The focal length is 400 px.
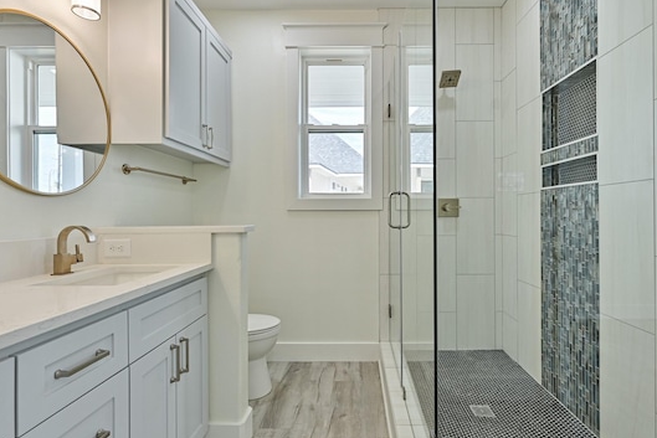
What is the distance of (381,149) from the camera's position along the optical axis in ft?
9.49

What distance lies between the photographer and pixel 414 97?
1.77 meters

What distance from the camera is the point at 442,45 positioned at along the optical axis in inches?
66.7

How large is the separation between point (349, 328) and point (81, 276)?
1.84 metres

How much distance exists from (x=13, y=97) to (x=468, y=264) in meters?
2.14

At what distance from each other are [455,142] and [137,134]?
5.17 feet

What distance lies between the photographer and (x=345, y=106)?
9.97ft

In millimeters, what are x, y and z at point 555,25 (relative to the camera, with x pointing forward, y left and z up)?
(1869, -1120, 953)

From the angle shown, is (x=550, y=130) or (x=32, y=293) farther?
(x=550, y=130)

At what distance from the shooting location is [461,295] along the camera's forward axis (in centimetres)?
212

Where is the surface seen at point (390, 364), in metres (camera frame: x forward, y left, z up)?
(2.46, -0.39, -0.90)

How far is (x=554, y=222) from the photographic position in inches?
75.8

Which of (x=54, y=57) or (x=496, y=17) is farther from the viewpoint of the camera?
(x=496, y=17)

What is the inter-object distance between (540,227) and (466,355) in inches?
31.5

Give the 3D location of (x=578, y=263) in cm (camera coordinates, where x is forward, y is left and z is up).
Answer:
(176, -115, -20)

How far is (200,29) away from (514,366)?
2598mm

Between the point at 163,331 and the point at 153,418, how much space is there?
273 millimetres

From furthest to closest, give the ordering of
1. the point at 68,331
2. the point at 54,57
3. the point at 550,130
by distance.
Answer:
1. the point at 550,130
2. the point at 54,57
3. the point at 68,331

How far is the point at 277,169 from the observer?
116 inches

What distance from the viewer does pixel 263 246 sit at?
9.68ft

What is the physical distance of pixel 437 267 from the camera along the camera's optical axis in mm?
1401

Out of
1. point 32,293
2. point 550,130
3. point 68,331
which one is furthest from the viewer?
point 550,130

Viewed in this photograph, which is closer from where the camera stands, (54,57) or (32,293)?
(32,293)
